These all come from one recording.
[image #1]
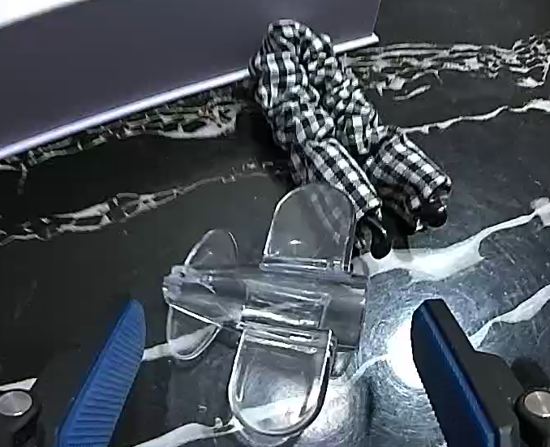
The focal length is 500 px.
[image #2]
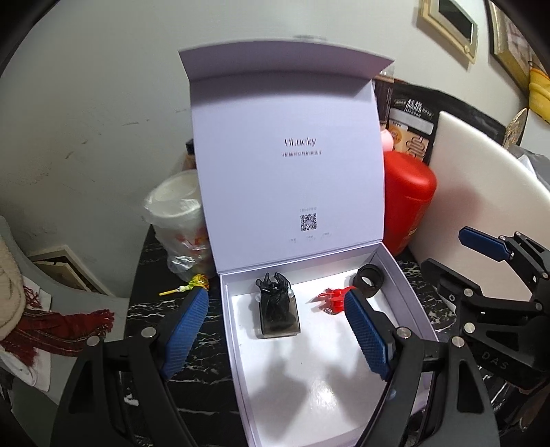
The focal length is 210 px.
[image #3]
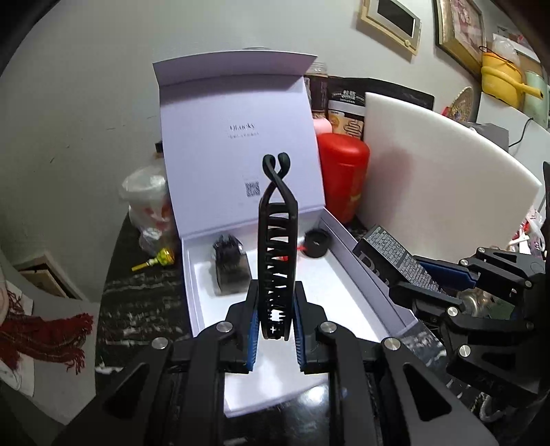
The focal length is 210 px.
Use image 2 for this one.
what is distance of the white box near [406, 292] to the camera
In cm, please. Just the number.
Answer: 22.5
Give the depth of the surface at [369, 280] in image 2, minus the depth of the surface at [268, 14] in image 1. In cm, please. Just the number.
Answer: 10.0
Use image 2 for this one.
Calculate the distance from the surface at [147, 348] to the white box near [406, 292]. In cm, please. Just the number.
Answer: 27.5
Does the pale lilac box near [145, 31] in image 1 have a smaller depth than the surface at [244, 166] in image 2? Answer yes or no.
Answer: Yes
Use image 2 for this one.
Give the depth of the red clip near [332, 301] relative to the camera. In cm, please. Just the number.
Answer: 25.5
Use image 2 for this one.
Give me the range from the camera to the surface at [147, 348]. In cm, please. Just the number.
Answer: 6.1
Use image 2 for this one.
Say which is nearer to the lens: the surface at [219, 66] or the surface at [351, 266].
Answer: surface at [219, 66]
